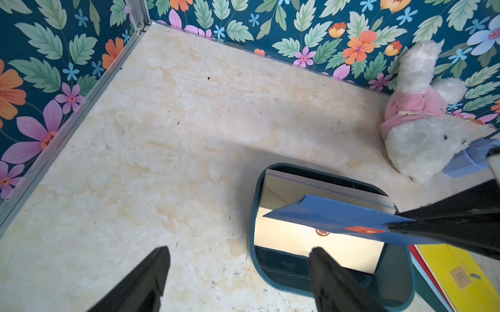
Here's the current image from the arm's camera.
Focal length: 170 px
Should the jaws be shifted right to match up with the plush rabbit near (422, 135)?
Yes
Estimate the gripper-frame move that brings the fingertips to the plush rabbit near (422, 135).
13.7 inches to the right / 1.2 inches down / 10.0 inches forward
